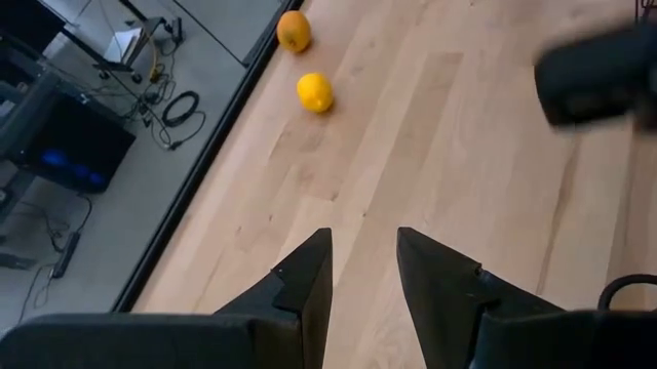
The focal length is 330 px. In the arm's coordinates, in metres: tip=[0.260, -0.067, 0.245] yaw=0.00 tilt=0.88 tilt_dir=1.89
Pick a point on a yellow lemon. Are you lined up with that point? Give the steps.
Yellow lemon: pixel (313, 88)
Where the gripper would land if lowered straight down: (438, 319)
Error right in the picture ≈ -0.126 m
Error up in the picture ≈ 0.313 m
Picture right, in the arm's axes = (cos(yaw), sin(yaw)) = (cos(0.00), sin(0.00)) = (1.000, 0.000)
Picture up, in the arm's axes = (-sin(yaw), cos(yaw)) = (0.000, 1.000)
Move = error right × picture right + error up × picture up = -0.126 × (1.000, 0.000) + 0.313 × (0.000, 1.000) = (-0.126, 0.313) m
Target = tip + move = (0.260, -0.067) + (-0.126, 0.313) = (0.134, 0.246) m
Length of the move = √((-0.126)² + 0.313²) = 0.337 m
Lined up (within 0.02 m)? 0.337 ≥ 0.02, so no
